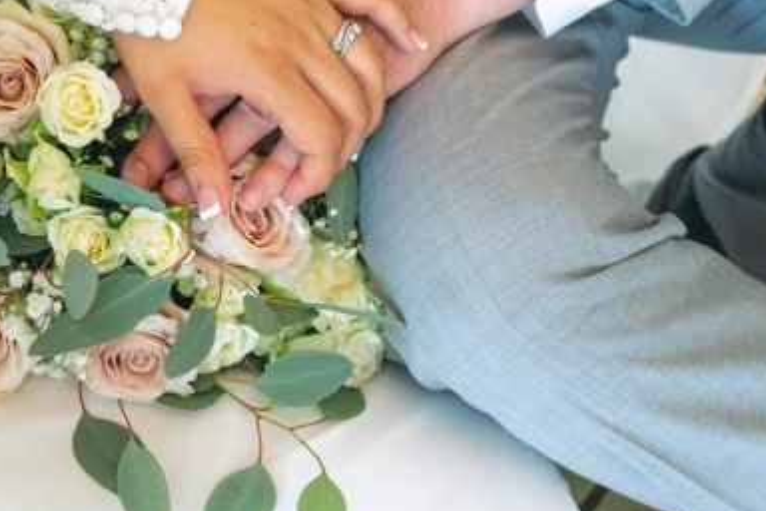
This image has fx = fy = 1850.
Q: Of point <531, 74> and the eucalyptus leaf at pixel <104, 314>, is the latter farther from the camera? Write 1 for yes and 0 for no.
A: 0
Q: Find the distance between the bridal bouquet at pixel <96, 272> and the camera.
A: 89.6 cm
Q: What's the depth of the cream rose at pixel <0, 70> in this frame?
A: 89.6 cm
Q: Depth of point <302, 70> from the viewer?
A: 95.5 cm
